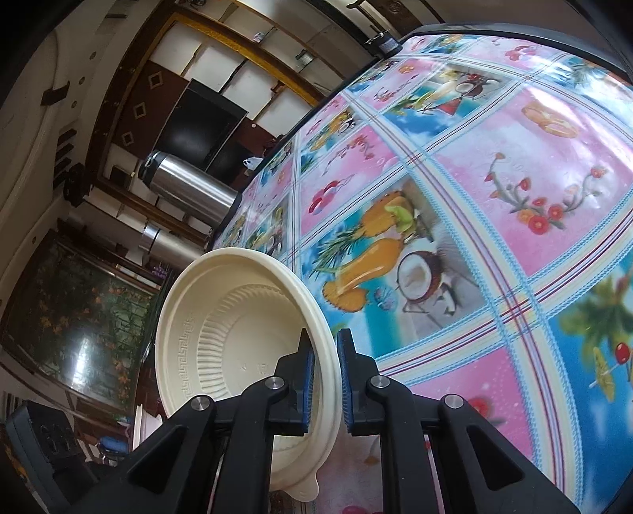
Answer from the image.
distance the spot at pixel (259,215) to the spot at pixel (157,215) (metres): 2.88
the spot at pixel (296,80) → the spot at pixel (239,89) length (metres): 0.54
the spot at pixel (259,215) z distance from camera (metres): 0.41
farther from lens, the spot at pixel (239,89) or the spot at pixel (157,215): spot at pixel (157,215)
